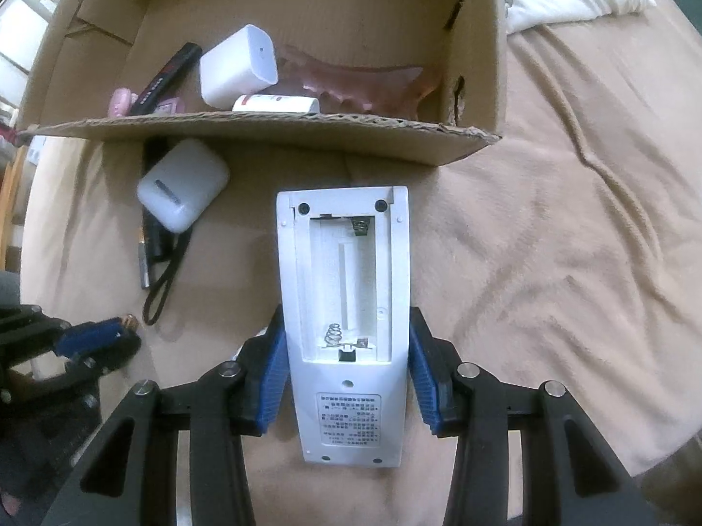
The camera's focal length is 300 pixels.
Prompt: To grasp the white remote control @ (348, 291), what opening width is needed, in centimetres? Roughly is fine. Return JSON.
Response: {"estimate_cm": 4}

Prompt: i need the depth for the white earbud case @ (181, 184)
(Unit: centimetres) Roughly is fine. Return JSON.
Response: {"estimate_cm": 14}

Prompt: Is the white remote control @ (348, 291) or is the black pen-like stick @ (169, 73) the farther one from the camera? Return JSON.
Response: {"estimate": "black pen-like stick"}

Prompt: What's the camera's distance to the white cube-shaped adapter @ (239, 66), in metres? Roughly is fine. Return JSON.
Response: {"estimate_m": 0.14}

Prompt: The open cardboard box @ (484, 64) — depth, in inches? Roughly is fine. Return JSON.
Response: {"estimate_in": 3}

